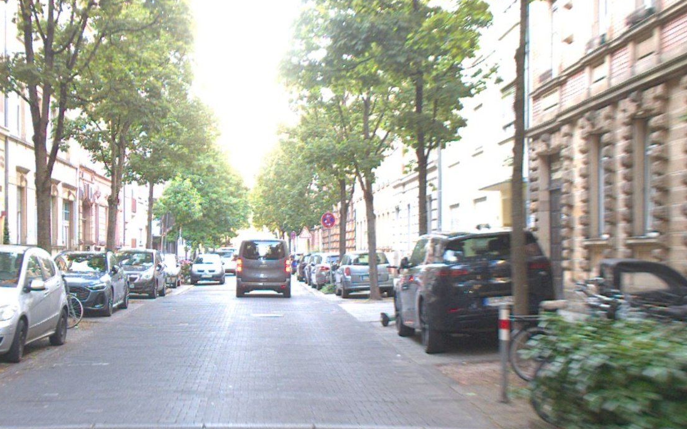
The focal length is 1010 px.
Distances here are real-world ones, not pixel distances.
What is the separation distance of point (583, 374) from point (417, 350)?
26.3ft

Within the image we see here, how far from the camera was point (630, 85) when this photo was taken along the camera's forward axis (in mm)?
18763

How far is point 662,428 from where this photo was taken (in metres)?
7.18

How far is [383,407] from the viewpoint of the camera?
35.2 ft

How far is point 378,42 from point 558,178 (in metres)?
7.80

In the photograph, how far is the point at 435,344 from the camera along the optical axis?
1537 cm

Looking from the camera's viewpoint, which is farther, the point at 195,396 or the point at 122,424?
the point at 195,396

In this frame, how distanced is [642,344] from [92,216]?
139 feet

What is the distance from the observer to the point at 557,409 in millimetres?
8934

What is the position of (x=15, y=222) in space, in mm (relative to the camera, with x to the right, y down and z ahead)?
(-10752, 245, 32572)

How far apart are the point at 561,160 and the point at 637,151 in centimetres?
655

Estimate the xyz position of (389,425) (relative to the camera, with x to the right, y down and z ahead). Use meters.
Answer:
(0.43, 1.90, 9.58)

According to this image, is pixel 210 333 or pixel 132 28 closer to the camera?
pixel 210 333

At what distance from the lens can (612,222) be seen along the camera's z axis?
1994 centimetres

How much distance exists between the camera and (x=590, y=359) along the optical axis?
857 cm

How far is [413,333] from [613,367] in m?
10.8

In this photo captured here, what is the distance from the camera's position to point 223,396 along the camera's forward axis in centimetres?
1111

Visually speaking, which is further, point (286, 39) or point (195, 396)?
point (286, 39)

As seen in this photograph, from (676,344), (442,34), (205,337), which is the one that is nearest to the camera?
(676,344)

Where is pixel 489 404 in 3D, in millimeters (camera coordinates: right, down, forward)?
(1514, 1900, 10709)

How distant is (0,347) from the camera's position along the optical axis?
13.7 metres

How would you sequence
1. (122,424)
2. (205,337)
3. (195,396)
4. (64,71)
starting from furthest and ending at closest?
(64,71) > (205,337) > (195,396) > (122,424)

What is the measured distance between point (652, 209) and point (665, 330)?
993 cm
